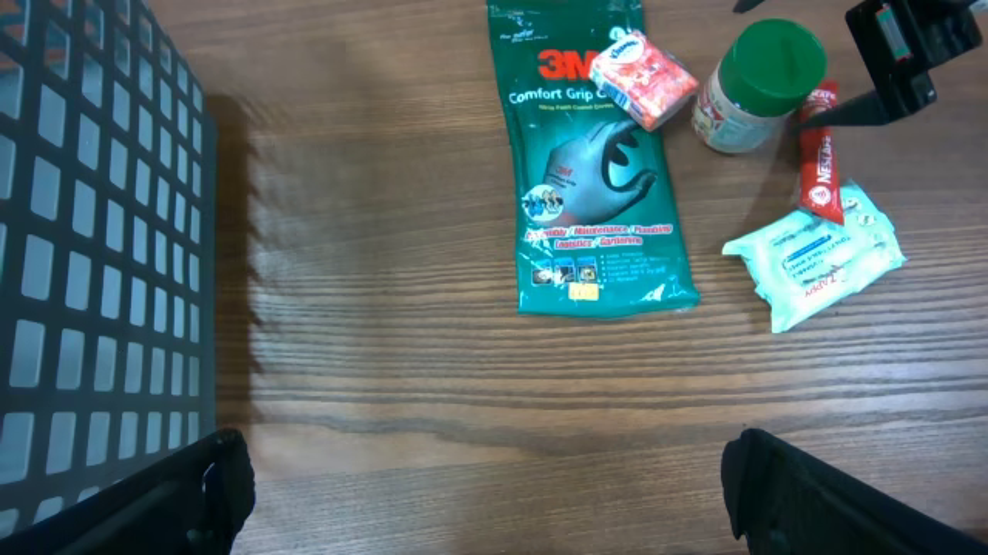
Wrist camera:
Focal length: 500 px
Is more or less of the red packet at (818, 162) found on the photo's left half than on its right half?
less
Which is safer from a crop that removes the bottom part of the photo, the jar or the red packet at (818, 162)?
the jar
To move the grey basket at (108, 131) closer to the middle of the picture, which way would it have to go, right or left?
right
